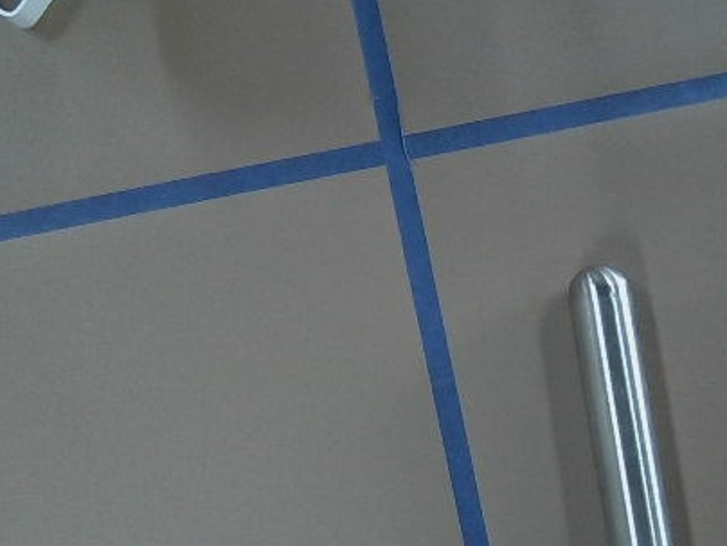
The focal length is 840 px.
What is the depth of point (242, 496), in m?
0.332
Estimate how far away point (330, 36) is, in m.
0.326
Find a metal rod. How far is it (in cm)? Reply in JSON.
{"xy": [609, 350], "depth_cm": 32.0}
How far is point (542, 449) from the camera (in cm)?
33.8
